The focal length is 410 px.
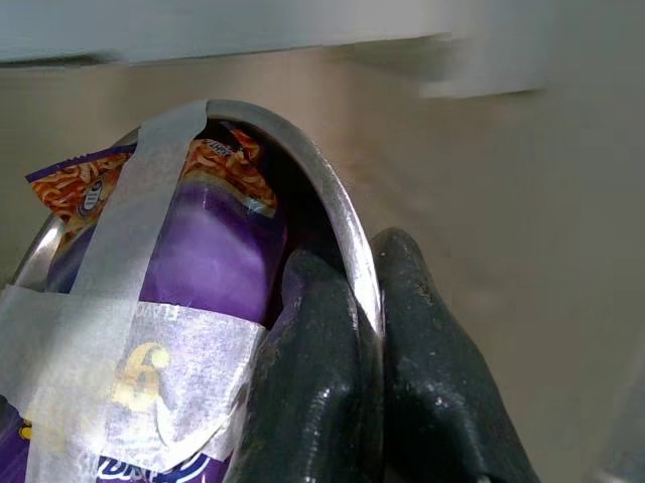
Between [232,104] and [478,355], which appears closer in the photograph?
[478,355]

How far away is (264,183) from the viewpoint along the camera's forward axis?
0.114 meters

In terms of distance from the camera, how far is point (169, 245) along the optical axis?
9.9cm

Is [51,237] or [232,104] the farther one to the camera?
[51,237]

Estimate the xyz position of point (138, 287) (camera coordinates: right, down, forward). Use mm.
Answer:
(-44, 12, 97)

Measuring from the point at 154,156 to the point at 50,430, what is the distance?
0.248 ft

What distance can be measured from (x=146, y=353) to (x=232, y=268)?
27 mm

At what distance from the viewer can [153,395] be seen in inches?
3.61

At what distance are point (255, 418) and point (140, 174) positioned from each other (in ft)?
0.291

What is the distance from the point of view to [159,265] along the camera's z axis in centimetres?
9.7

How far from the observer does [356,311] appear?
0.071 metres

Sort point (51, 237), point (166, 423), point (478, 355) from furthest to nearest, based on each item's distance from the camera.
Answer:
point (51, 237), point (166, 423), point (478, 355)

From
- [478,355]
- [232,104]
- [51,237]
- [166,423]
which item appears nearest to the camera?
[478,355]

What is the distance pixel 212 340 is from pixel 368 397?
44mm

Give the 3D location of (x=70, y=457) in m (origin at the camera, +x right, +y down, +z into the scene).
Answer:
(-0.057, 0.049, 0.091)

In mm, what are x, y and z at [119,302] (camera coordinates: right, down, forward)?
(-49, 16, 98)

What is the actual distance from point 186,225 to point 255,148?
3.1 cm

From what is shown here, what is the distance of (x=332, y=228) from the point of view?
0.289 ft

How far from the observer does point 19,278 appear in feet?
0.541

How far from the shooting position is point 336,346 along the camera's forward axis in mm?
60

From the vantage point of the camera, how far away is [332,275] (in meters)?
0.079

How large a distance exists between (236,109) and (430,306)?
3.45 inches
